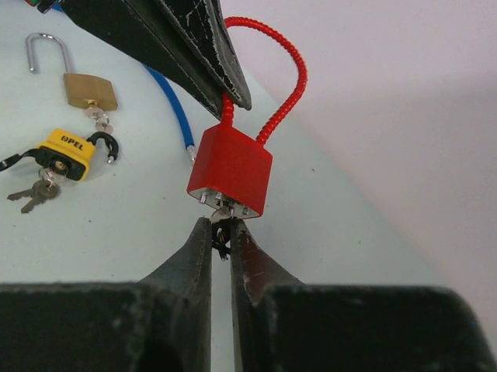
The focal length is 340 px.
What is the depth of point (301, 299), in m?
0.034
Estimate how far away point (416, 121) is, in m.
0.554
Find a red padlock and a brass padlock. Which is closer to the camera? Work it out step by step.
Red padlock: pixel (231, 174), depth ≈ 13.7 cm
Brass padlock: pixel (88, 89), depth ≈ 40.0 cm
Comparison: 13.7 < 40.0
Closer: red padlock
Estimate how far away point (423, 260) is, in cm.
61.0
